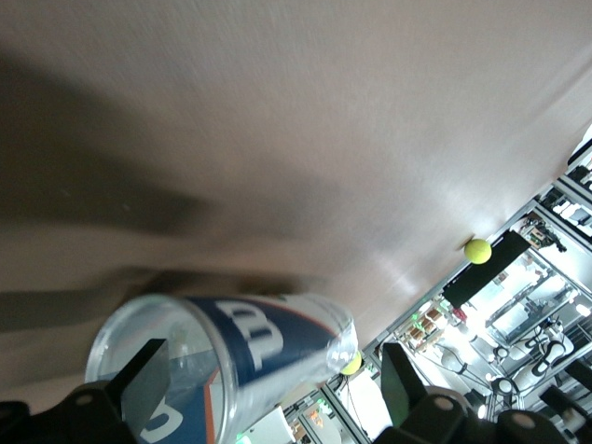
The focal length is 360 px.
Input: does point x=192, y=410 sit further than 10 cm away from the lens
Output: Yep.
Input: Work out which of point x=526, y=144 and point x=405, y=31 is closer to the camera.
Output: Point x=405, y=31.
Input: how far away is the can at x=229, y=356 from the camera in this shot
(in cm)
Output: 14 cm.
